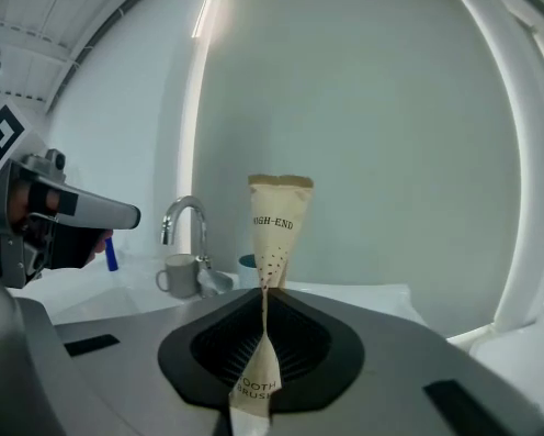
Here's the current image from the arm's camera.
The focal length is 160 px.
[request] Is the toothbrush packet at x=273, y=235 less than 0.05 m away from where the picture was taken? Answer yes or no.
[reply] No.
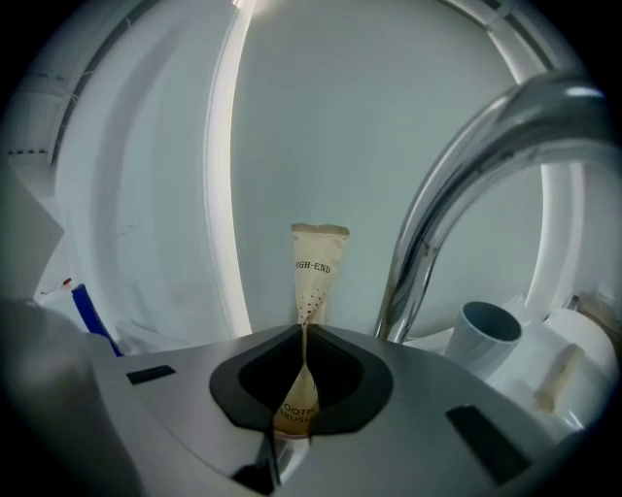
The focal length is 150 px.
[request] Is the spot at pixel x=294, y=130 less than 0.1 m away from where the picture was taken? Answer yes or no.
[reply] No.
